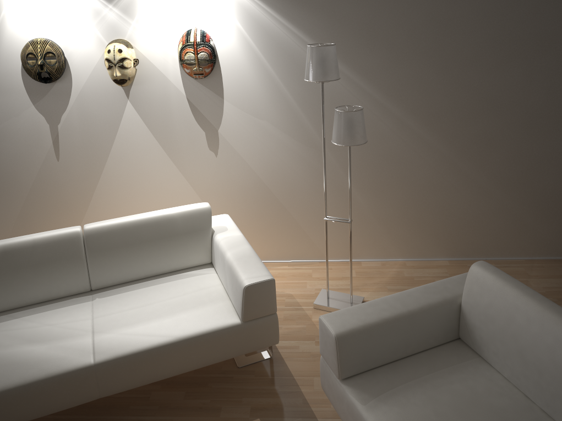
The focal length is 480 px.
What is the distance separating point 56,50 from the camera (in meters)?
3.18

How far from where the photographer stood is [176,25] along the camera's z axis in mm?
3092

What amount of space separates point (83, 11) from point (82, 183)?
1255 millimetres

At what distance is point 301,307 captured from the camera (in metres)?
3.24

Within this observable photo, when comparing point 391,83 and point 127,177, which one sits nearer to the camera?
point 391,83

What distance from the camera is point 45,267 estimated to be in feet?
8.78

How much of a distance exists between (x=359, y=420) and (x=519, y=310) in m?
0.76

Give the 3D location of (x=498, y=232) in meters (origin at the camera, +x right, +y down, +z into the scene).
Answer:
(1.58, 0.15, 3.57)

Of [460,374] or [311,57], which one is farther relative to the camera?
[311,57]

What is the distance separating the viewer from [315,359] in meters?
2.81

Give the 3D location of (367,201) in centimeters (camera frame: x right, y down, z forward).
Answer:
(63, -6, 353)

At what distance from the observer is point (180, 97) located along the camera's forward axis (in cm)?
330

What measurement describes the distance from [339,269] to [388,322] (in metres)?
1.49

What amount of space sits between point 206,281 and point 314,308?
0.78 metres

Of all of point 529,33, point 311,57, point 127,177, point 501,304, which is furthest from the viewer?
point 127,177

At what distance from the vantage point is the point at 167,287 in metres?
2.79

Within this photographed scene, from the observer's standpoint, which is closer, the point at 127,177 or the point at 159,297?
the point at 159,297

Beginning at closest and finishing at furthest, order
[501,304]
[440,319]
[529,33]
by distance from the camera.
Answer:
1. [501,304]
2. [440,319]
3. [529,33]

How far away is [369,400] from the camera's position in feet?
6.62

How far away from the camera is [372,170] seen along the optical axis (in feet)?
11.3

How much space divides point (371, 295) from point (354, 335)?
1261mm

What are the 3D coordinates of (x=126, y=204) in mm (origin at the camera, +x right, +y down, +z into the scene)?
(-1158, -50, 3661)

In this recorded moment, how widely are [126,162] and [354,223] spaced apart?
173 centimetres
